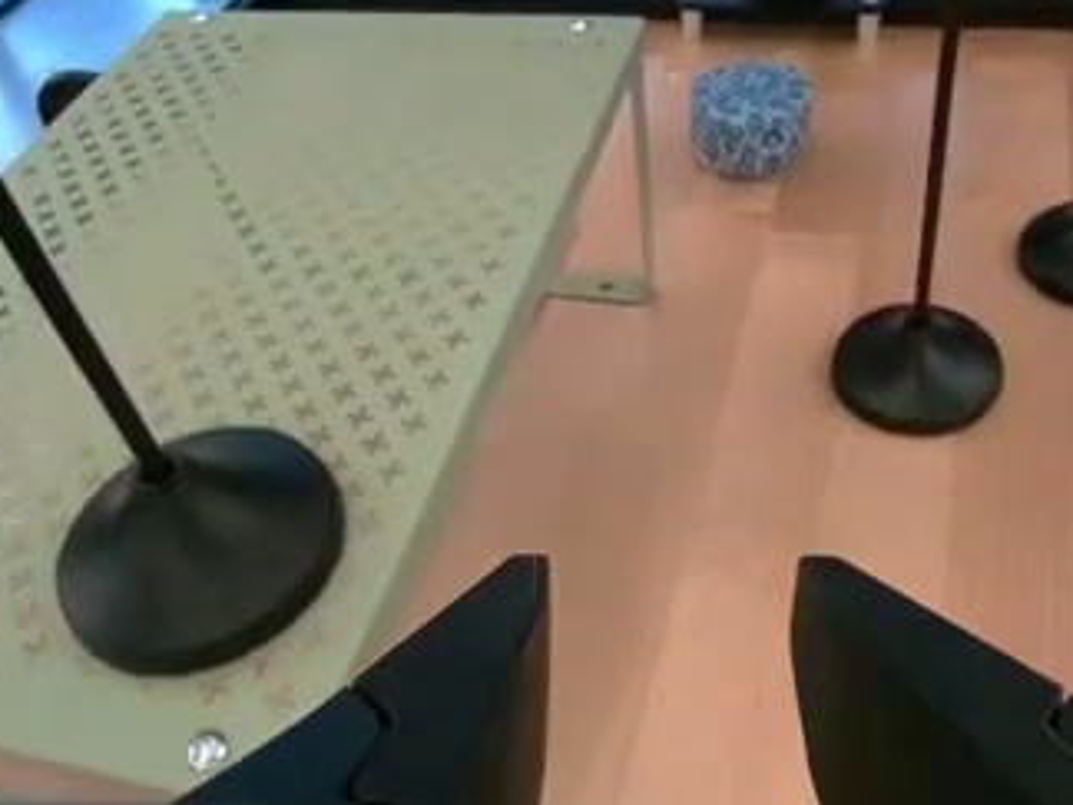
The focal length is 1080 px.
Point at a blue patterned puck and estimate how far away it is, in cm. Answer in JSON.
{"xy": [746, 94], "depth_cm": 55.3}
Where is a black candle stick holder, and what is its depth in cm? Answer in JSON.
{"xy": [203, 541], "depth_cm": 24.2}
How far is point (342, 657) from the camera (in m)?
0.237
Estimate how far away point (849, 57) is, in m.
0.639
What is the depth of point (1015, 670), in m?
0.079
